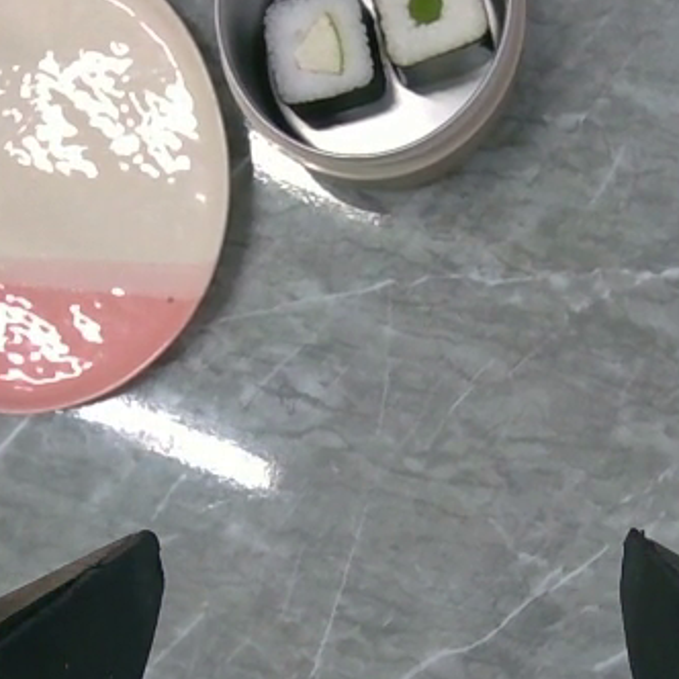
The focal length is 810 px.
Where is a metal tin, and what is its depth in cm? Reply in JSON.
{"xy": [446, 136], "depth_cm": 29.8}
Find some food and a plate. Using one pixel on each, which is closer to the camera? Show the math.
Food: pixel (320, 37), depth ≈ 31.4 cm
Plate: pixel (15, 172), depth ≈ 35.9 cm
Comparison: 31.4 < 35.9
Closer to the camera: food
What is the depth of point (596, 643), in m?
0.364
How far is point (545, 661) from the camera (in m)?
0.368
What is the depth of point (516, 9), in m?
0.288
